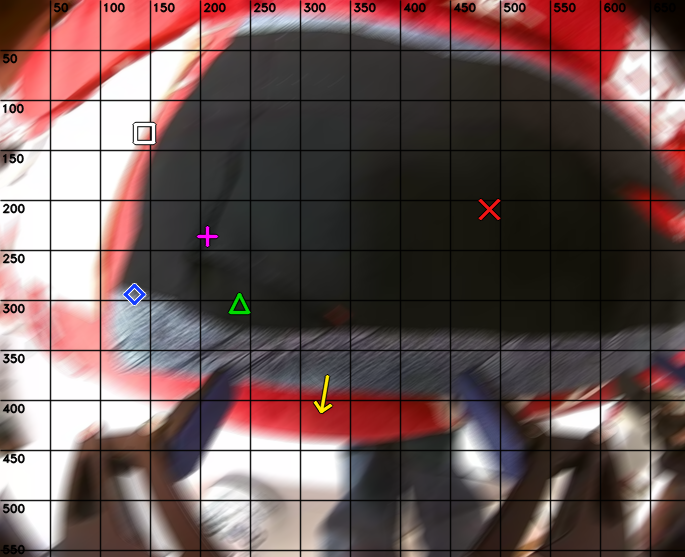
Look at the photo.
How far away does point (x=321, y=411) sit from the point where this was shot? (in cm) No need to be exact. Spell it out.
seventeen centimetres
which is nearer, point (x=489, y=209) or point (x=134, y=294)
point (x=134, y=294)
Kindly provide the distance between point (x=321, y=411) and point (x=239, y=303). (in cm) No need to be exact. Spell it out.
ten centimetres
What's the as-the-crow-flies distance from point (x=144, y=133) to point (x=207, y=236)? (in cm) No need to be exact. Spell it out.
sixteen centimetres
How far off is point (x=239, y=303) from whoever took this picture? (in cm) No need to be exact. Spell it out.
thirteen centimetres
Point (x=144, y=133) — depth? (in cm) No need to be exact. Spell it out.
fifteen centimetres
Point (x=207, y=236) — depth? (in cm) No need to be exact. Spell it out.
thirteen centimetres
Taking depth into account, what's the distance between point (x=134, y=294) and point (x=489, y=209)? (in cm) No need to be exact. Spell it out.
twenty-one centimetres
